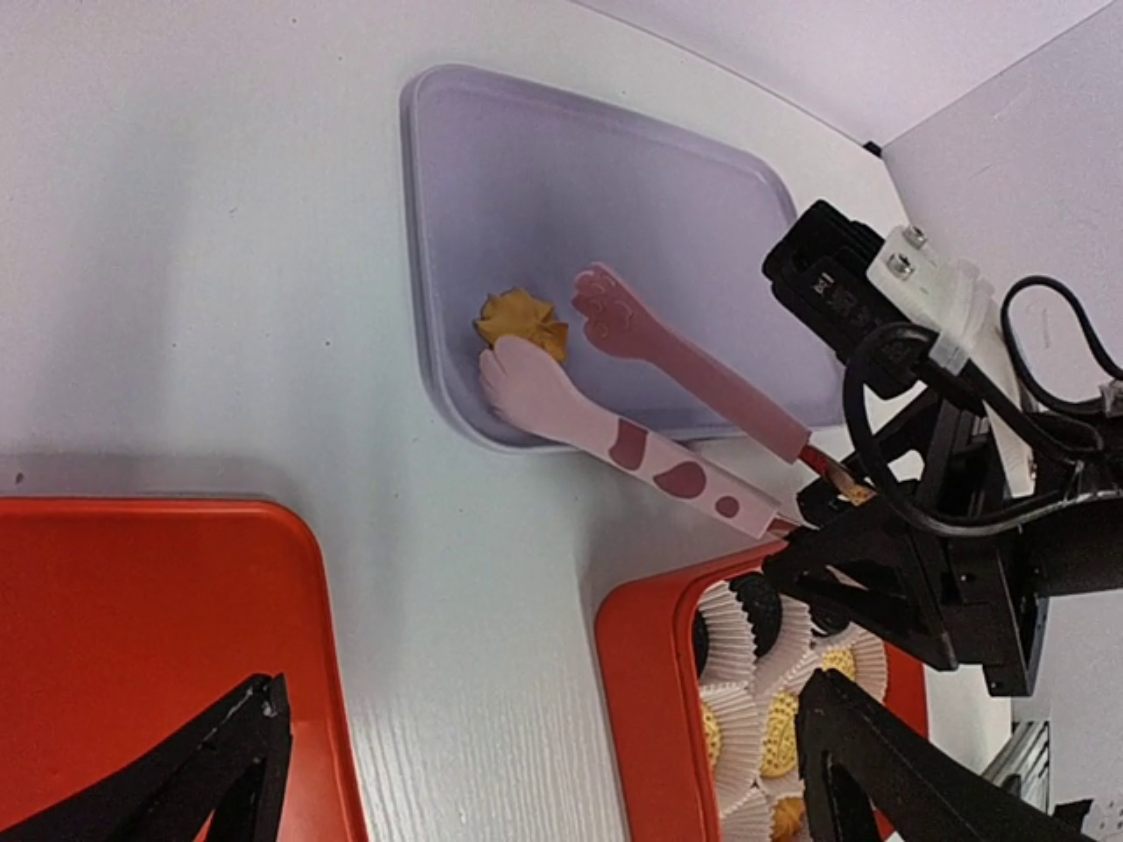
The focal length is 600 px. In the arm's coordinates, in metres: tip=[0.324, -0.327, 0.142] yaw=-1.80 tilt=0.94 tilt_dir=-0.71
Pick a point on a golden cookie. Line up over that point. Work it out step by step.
Golden cookie: at (781, 758)
Going straight down, the gripper lands at: (353, 661)
Offset right in the picture ≈ 0.210 m
Offset up in the picture ≈ -0.063 m
Picture right, in the arm's axes = (cos(yaw), sin(yaw)) = (cos(-1.80), sin(-1.80)) = (-0.227, -0.974)
Picture up, in the arm's axes = (-sin(yaw), cos(yaw)) = (0.974, -0.227)
Move = offset right × picture right + offset up × picture up = 0.210 × (-0.227, -0.974) + (-0.063) × (0.974, -0.227) = (-0.109, -0.190) m
Goal = tip + move = (0.324, -0.327) + (-0.109, -0.190) = (0.215, -0.517) m
Length of the move = √((-0.109)² + (-0.190)²) = 0.219 m
Lined up to begin with (within 0.02 m)? 0.219 ≥ 0.02, so no
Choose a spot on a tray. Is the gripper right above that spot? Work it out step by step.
Tray: at (536, 183)
Going straight down, the gripper lands at: (353, 661)
Offset right in the picture ≈ 0.070 m
Offset up in the picture ≈ 0.241 m
Picture right, in the arm's axes = (cos(yaw), sin(yaw)) = (cos(-1.80), sin(-1.80)) = (-0.227, -0.974)
Picture up, in the arm's axes = (-sin(yaw), cos(yaw)) = (0.974, -0.227)
Move = offset right × picture right + offset up × picture up = 0.070 × (-0.227, -0.974) + 0.241 × (0.974, -0.227) = (0.219, -0.123) m
Goal = tip + move = (0.324, -0.327) + (0.219, -0.123) = (0.543, -0.450) m
Length of the move = √(0.219² + (-0.123)²) = 0.251 m
Lined up (within 0.02 m)? 0.251 ≥ 0.02, so no
